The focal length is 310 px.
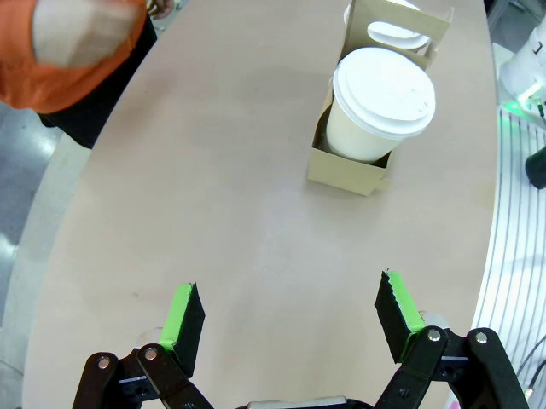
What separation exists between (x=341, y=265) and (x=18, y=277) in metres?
1.836

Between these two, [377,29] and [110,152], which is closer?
[377,29]

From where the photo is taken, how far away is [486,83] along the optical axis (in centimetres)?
42.5

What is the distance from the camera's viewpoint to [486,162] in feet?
1.276

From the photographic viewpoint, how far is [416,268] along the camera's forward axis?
0.359 metres

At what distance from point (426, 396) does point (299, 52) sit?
0.538 meters

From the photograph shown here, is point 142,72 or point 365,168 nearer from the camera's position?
point 365,168

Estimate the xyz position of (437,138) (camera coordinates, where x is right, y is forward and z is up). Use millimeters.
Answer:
(241, 402, 103)

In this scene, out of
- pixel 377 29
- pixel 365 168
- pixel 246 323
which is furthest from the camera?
pixel 246 323

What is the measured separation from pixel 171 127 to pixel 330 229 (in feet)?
0.886

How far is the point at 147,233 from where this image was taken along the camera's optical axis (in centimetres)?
39.2

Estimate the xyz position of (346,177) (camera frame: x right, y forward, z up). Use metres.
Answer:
(0.086, 0.352, 0.037)

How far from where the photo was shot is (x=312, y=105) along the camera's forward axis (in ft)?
1.395

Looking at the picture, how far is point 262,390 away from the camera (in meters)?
0.332

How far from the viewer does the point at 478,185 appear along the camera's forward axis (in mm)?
381

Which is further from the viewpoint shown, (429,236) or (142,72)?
(142,72)

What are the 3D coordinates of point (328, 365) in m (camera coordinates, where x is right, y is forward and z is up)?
(0.066, 0.336, -0.189)

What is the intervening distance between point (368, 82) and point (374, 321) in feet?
0.890

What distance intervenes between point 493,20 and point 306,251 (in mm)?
2119

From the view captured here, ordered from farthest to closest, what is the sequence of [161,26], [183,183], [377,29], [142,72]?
[161,26] → [142,72] → [183,183] → [377,29]

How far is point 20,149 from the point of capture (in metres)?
1.533

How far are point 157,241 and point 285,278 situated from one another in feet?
0.570

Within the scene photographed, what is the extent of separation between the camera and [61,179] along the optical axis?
1.432m
